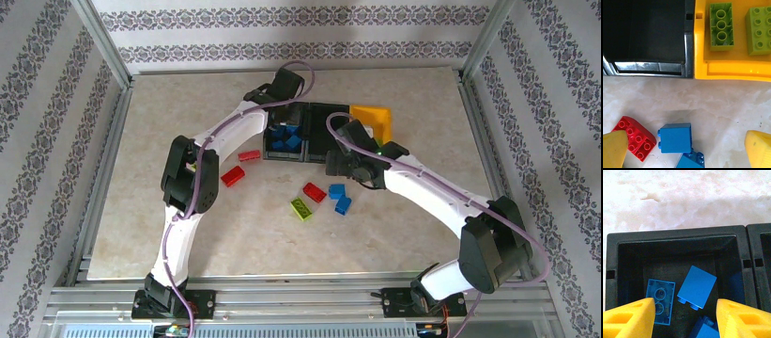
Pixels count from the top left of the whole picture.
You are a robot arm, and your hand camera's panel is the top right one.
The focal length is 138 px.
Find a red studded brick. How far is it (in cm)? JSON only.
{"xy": [638, 138], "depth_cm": 19.2}
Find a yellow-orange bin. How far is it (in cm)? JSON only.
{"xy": [742, 68], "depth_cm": 16.6}
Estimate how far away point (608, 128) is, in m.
0.219
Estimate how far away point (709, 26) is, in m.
0.194
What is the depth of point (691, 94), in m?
0.211
